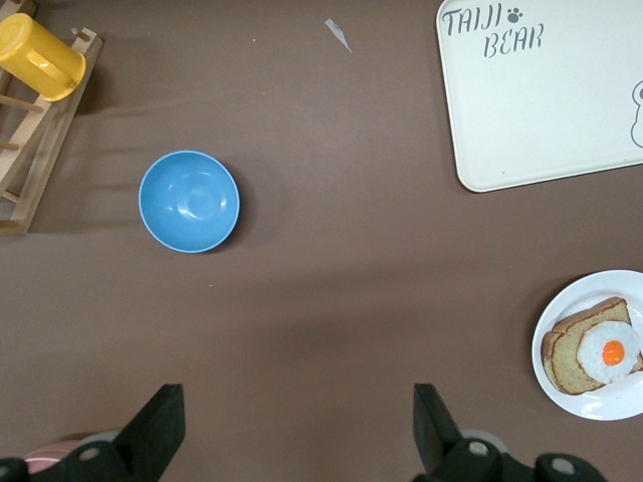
Q1. Estimate the distance from the fingertips to the blue bowl at (188, 195).
[a] 447 mm [b] 752 mm
A1. a

